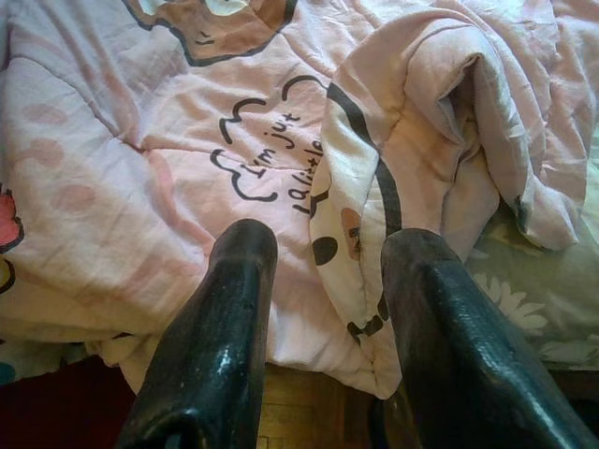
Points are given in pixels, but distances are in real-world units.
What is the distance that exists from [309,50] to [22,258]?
0.872ft

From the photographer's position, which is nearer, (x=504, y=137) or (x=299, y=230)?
(x=504, y=137)

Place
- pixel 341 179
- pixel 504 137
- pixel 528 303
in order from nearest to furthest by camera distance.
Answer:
pixel 504 137, pixel 341 179, pixel 528 303

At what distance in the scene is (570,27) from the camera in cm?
27.3

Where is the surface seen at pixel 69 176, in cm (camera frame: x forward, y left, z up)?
(22.7, 13.9, 3.1)

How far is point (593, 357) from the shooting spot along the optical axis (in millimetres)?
341

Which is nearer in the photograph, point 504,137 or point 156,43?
point 504,137

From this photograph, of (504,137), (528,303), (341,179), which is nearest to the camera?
(504,137)

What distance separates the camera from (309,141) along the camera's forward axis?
29.8cm

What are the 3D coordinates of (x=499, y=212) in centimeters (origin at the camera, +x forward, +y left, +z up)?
(27.0, -14.4, 1.1)

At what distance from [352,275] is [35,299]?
0.20m

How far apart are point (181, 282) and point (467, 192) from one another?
18.8 cm

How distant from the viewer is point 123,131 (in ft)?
0.90

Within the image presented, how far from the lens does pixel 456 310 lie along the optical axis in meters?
0.06

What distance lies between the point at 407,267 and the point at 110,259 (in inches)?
7.55

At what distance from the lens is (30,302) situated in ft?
0.76

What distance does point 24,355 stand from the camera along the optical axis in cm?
28.6

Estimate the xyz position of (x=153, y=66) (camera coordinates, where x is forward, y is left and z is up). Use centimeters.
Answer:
(30.8, 12.1, 13.2)

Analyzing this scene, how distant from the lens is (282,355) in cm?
25.0

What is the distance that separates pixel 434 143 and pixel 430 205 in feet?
0.13

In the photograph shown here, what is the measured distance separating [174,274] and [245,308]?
0.585ft

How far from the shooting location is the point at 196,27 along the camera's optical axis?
1.132ft

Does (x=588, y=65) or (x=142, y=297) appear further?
(x=588, y=65)
